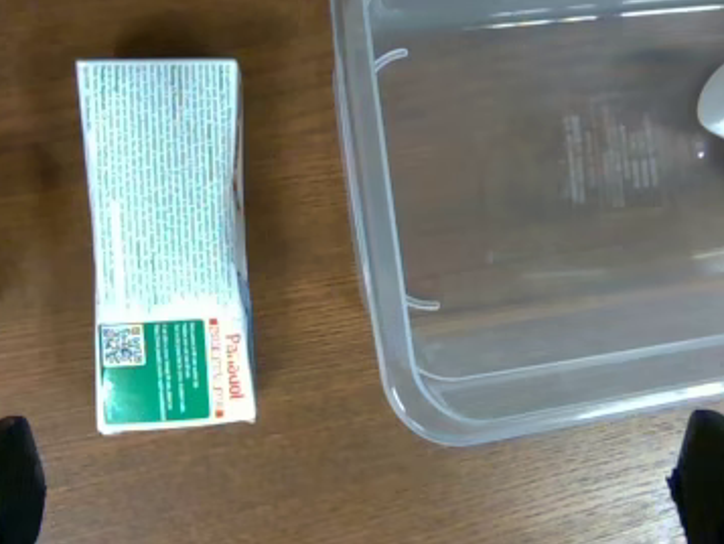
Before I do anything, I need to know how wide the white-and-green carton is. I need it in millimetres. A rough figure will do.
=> That'd be about 47 millimetres.
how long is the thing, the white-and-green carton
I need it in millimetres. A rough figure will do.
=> Maybe 117 millimetres.
